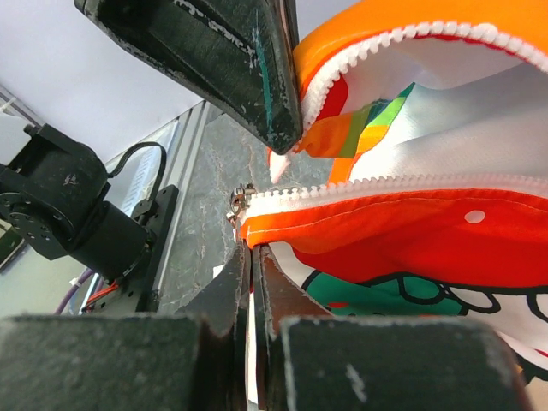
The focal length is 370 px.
camera-to-point (515, 146) distance ... 171 millimetres
nearer of point (319, 70) and the metal slider near (240, 199) ... Point (319, 70)
point (538, 290) to the metal slider near (240, 199) straight line ... 130 millimetres
point (184, 89) → point (319, 70) length ... 511 millimetres
more distant: point (60, 151) or point (353, 294) ... Point (60, 151)
point (29, 69) depth ... 554 millimetres
point (60, 151) ↔ point (29, 69) distance ... 368 millimetres
